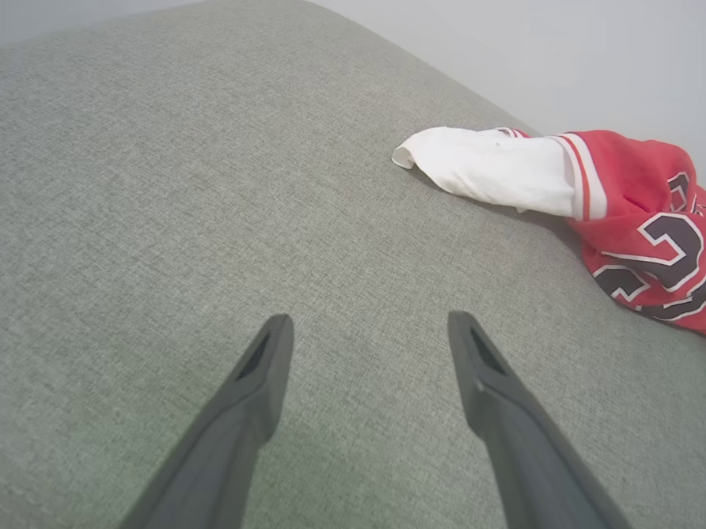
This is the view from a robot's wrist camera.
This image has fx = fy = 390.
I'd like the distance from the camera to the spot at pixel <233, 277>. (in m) 0.190
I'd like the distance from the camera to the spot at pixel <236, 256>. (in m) 0.196
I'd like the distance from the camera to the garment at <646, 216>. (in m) 0.217
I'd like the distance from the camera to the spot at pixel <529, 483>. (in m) 0.060
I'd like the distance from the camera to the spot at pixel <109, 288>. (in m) 0.175
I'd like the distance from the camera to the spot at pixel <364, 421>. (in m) 0.170
